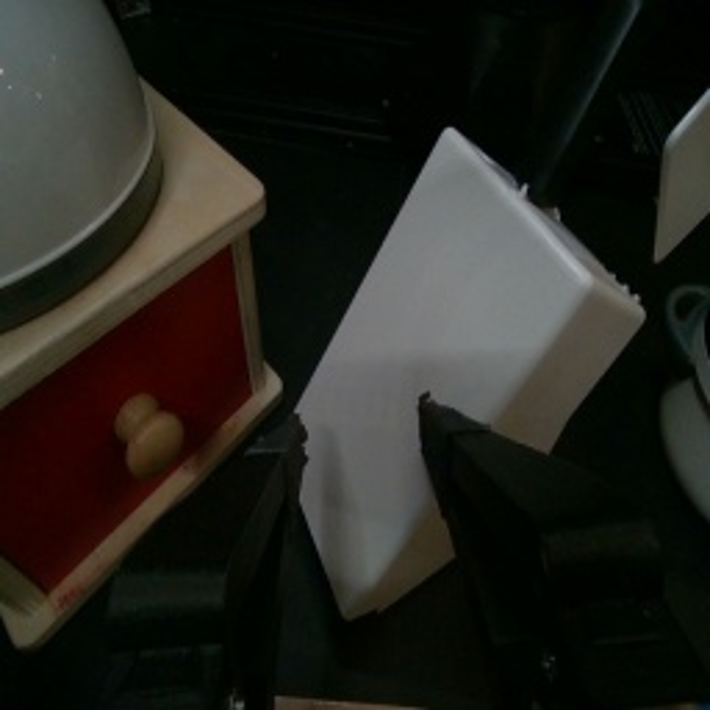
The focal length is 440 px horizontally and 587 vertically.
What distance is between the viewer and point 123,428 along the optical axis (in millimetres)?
180

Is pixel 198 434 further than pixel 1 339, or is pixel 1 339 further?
pixel 198 434

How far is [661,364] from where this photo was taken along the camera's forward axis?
287mm

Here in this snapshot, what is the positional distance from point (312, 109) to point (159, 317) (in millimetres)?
290

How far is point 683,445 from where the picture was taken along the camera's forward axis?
232 mm

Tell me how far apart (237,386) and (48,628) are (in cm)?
11.4

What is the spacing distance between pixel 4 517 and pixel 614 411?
310 millimetres

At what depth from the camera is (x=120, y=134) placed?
0.509ft

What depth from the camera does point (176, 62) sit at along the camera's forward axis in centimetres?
45.2

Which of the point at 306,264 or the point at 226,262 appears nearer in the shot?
the point at 226,262

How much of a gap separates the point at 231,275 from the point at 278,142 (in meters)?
0.225

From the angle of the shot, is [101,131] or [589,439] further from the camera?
[589,439]

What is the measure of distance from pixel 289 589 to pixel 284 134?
309mm

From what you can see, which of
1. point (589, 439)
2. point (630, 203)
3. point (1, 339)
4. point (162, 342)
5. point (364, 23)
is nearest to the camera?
point (1, 339)

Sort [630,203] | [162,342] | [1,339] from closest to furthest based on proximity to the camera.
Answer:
[1,339] → [162,342] → [630,203]

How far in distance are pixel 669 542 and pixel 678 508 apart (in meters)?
0.018

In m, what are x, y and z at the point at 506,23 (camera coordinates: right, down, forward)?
(0.109, -0.184, 0.314)

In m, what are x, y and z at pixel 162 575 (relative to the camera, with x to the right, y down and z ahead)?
(-0.031, 0.026, 0.070)

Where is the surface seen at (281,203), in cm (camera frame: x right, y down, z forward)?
(-6.0, -9.3, 34.9)

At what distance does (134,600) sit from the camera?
6.9 centimetres

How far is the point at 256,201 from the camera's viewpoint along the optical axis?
0.187 metres

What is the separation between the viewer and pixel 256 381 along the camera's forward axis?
9.73 inches

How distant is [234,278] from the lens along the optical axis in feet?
0.669
